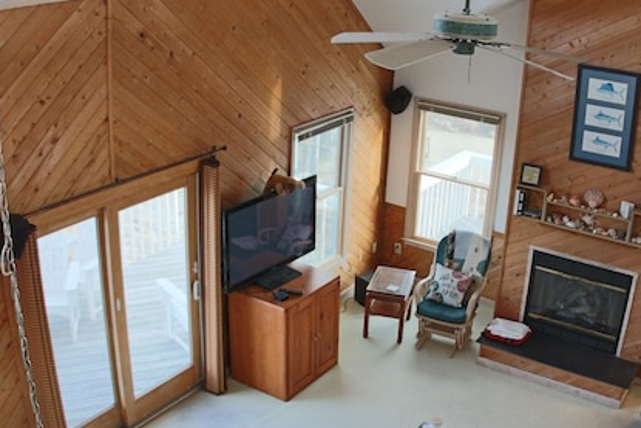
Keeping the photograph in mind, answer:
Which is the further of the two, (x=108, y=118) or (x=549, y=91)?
(x=549, y=91)

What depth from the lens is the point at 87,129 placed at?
512 centimetres

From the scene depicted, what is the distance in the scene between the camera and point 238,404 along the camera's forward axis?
6628 mm

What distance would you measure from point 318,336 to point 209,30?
2722 millimetres

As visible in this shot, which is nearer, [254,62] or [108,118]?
[108,118]

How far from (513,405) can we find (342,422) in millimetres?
1503

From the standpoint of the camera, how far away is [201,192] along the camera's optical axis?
6.12 meters

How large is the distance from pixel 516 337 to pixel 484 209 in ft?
5.00

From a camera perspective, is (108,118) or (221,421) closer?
(108,118)

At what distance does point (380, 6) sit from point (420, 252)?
9.15 ft

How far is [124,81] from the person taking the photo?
529 centimetres

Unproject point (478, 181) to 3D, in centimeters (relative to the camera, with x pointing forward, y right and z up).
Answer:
(813, 163, 33)

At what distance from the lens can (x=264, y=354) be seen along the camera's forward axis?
21.8 feet

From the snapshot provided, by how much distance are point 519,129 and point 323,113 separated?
1800mm

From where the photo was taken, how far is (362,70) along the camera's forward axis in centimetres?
776

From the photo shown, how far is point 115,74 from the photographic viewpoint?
17.1 ft

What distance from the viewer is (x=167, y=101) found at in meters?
5.64

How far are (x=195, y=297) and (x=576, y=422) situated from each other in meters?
3.31

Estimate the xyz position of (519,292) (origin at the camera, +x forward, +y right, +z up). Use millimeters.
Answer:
(7587, 1923, -761)

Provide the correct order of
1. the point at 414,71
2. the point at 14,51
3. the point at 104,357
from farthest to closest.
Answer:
the point at 414,71
the point at 104,357
the point at 14,51

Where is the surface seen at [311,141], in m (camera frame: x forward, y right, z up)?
(7.43, -0.08, 0.67)

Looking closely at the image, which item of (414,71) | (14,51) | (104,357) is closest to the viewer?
(14,51)

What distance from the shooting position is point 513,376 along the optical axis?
281 inches
